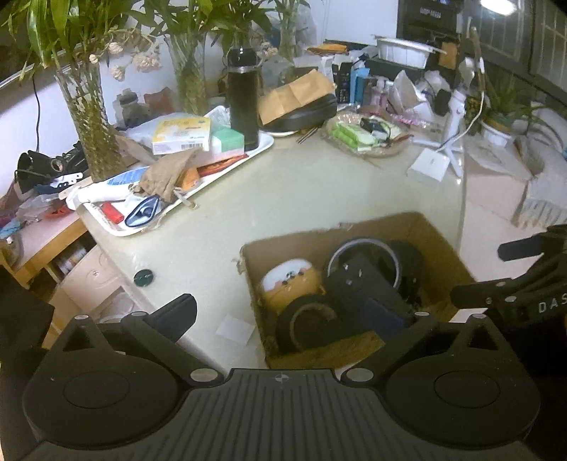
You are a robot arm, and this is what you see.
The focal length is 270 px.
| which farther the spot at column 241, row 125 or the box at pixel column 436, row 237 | spot at column 241, row 125 |
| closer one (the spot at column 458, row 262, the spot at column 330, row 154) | spot at column 458, row 262 |
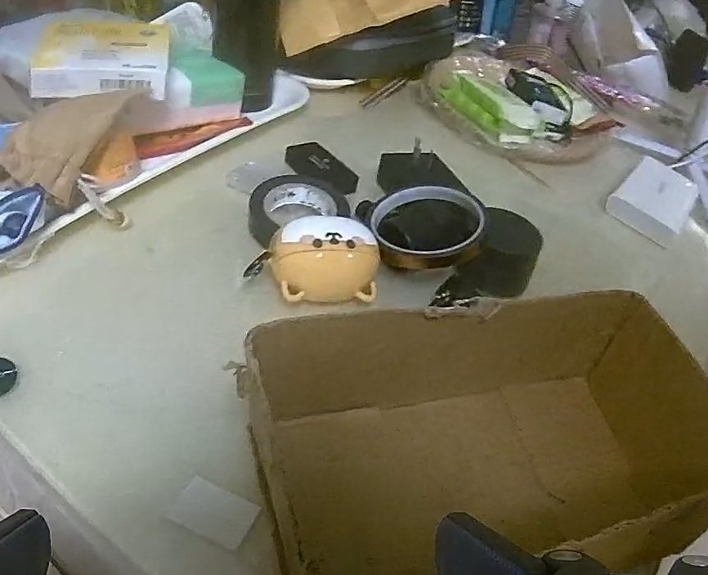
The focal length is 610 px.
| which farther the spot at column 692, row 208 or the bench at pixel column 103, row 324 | spot at column 692, row 208 |
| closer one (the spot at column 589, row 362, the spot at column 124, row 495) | spot at column 124, row 495 |
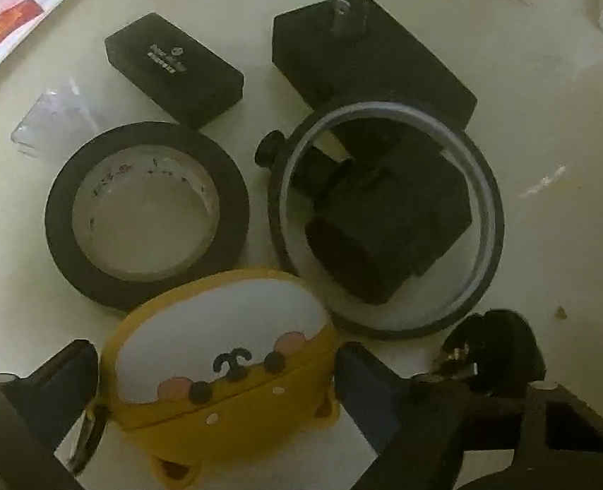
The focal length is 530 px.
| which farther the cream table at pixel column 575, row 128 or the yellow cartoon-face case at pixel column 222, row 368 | cream table |
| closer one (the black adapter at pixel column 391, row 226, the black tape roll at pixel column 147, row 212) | black adapter |
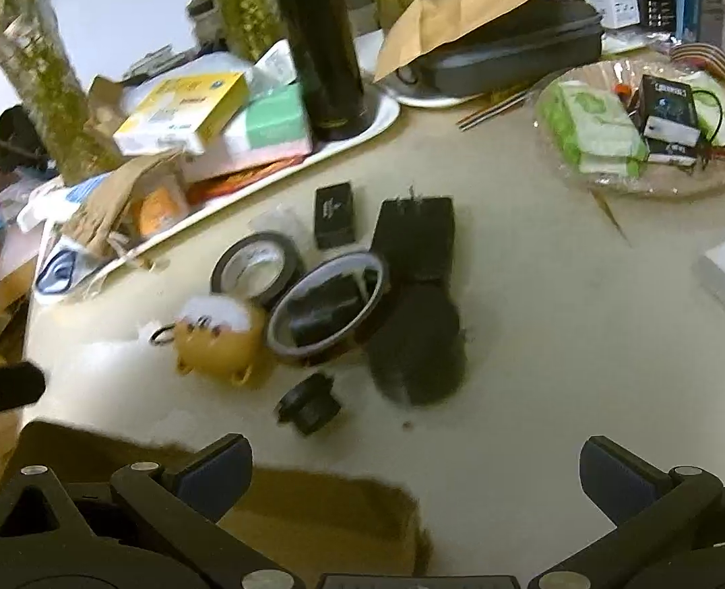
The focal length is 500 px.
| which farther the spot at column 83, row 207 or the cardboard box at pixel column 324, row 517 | spot at column 83, row 207 |
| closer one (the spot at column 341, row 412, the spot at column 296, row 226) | spot at column 341, row 412 |
